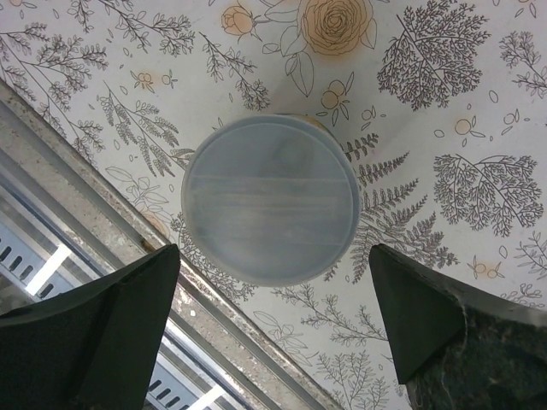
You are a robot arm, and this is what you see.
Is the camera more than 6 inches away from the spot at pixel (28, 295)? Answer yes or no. Yes.
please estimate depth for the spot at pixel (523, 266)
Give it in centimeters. 21.9 centimeters.
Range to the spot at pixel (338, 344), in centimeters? 25.4 centimeters.
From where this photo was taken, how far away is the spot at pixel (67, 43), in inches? 8.5 inches.
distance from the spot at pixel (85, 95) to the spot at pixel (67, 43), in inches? 1.3 inches.
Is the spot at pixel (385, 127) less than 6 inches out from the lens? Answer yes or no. No.
